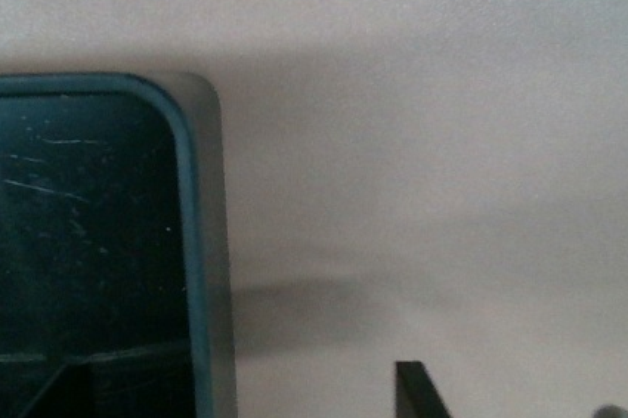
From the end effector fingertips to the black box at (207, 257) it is 4 centimeters.
